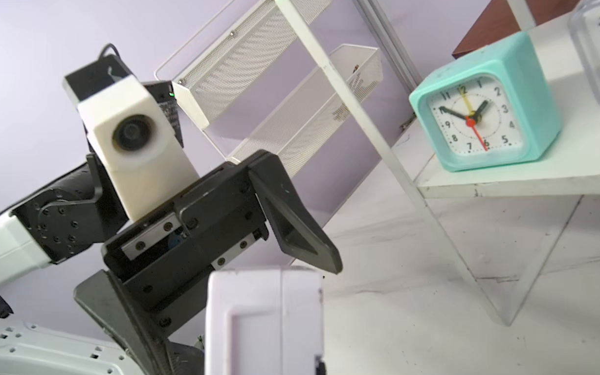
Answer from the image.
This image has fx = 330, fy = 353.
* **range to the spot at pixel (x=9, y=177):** 523 mm
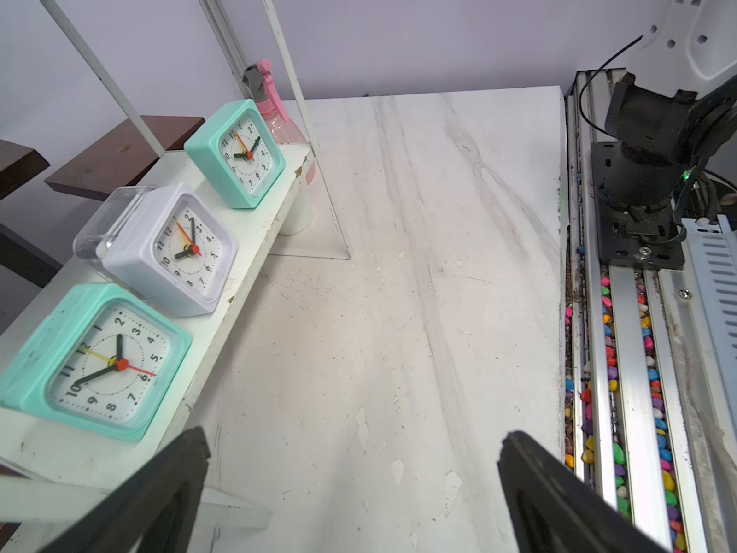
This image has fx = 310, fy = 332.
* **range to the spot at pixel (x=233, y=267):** 228 mm
